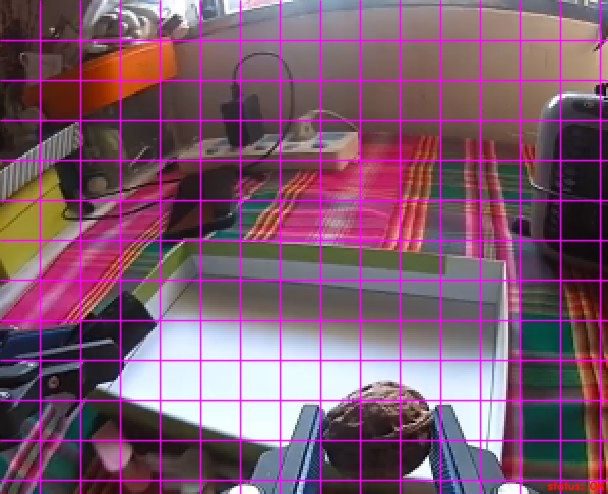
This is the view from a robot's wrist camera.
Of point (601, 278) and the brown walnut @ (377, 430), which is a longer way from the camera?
Point (601, 278).
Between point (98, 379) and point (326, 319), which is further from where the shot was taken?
Point (326, 319).
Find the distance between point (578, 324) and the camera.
0.213 m.
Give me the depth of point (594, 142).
0.207 m.
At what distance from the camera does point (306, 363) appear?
0.230 m.
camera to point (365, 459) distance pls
0.093 m.
